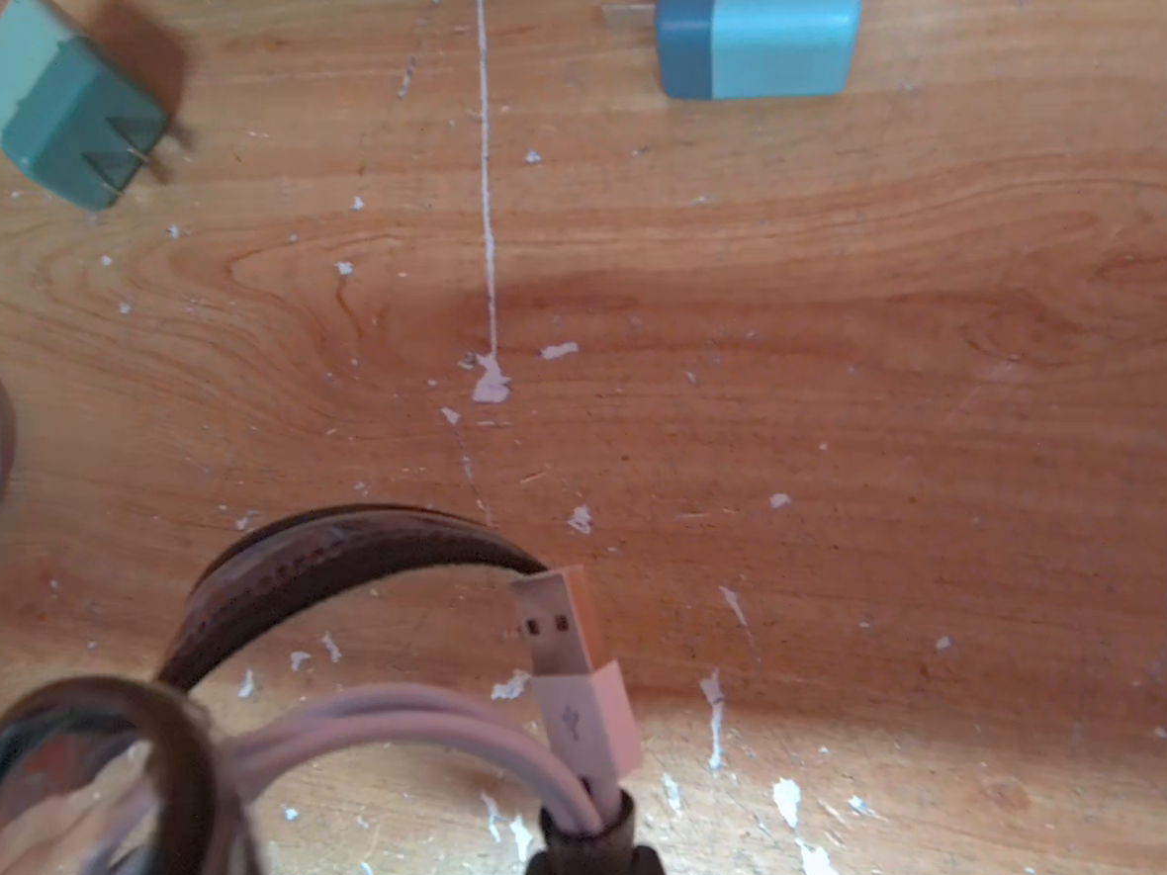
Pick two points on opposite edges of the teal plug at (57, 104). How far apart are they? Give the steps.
Actual size ≈ 4.0 cm
Endpoints: (8, 155), (105, 56)
Apparent size = √((105 − 8)² + (155 − 56)²) = 139 px
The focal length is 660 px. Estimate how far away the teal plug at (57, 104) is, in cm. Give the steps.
Depth = focal length × actual size ÷ apparent size = 660 × 4.0 ÷ 139 = 19.0 cm
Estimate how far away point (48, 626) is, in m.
0.210
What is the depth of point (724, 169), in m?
0.173
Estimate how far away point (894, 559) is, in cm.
15.6
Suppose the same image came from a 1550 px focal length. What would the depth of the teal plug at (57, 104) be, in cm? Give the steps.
Depth = focal length × actual size ÷ apparent size = 1550 × 4.0 ÷ 139 = 44.6 cm
